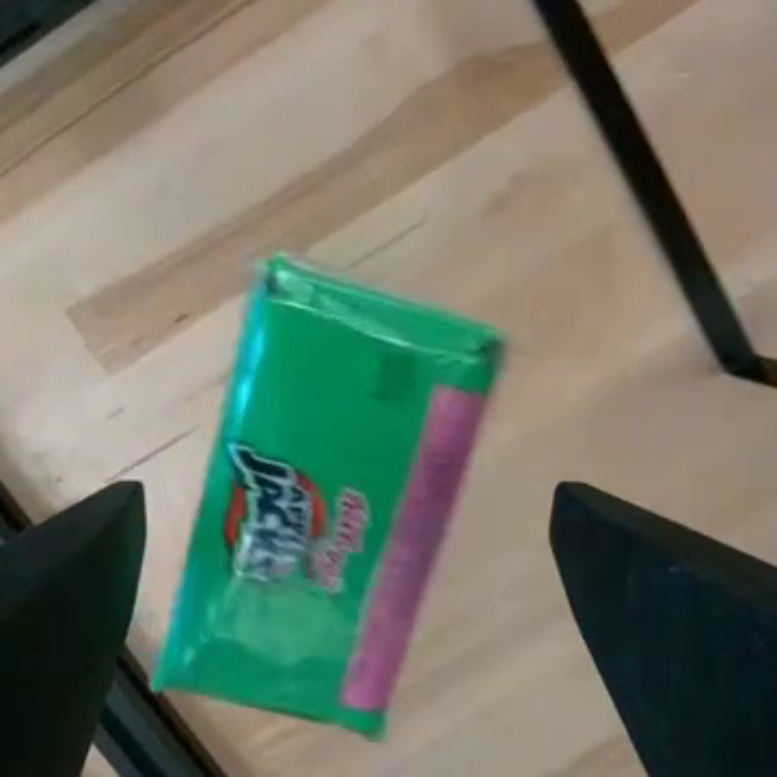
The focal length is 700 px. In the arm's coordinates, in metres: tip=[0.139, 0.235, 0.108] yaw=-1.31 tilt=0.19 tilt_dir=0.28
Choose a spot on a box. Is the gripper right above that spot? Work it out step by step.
Box: pixel (329, 510)
Where the gripper would land: (358, 516)
Offset right in the image ≈ -0.005 m
Offset up in the image ≈ 0.003 m
Image right, in the arm's axes = (cos(yaw), sin(yaw)) = (cos(-1.31), sin(-1.31)) = (0.258, -0.966)
Image up, in the arm's axes = (-sin(yaw), cos(yaw)) = (0.966, 0.258)
Move = offset right · image right + offset up · image up = -0.005 · (0.258, -0.966) + 0.003 · (0.966, 0.258) = (0.002, 0.006) m
Goal = tip + move = (0.139, 0.235) + (0.002, 0.006) = (0.141, 0.241) m
Distance to move = √(0.002² + 0.006²) = 0.006 m
Lined up (within 0.02 m)? 0.006 < 0.02, so yes
